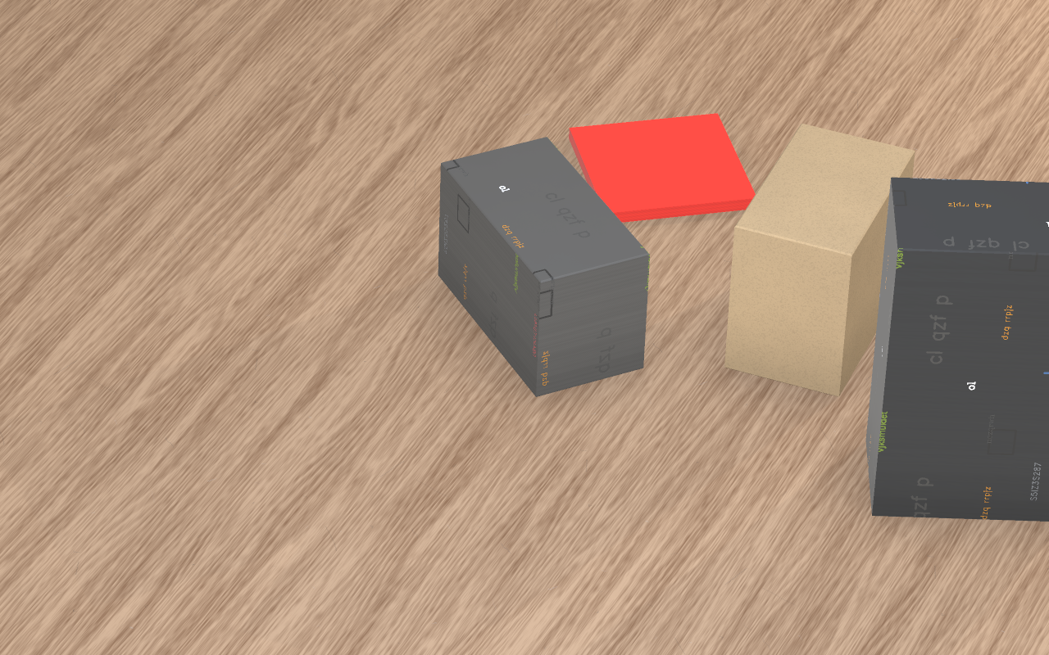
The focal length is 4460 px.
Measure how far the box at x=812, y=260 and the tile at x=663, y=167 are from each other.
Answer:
22 cm
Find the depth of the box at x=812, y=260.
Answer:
236 cm
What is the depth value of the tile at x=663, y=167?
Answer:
256 cm
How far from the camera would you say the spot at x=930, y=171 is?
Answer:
258 cm
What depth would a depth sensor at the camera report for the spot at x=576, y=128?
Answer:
259 cm
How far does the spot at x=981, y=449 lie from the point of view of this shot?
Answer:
229 cm
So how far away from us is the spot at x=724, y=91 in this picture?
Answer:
264 cm
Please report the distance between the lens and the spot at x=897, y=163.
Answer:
242 cm
